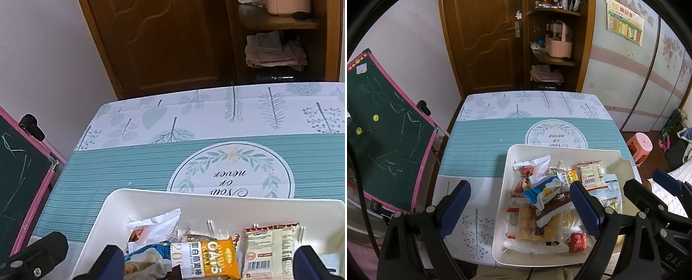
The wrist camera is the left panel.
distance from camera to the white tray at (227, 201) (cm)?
Somewhere near 28.8 cm.

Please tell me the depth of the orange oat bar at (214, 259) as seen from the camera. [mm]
Somewhere near 269 mm.

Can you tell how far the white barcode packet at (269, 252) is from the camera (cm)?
I'd say 26.0 cm.

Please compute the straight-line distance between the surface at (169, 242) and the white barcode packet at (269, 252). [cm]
About 11.1 cm.

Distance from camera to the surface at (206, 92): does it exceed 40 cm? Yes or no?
Yes

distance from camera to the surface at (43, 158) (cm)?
Looks like 79.1 cm.

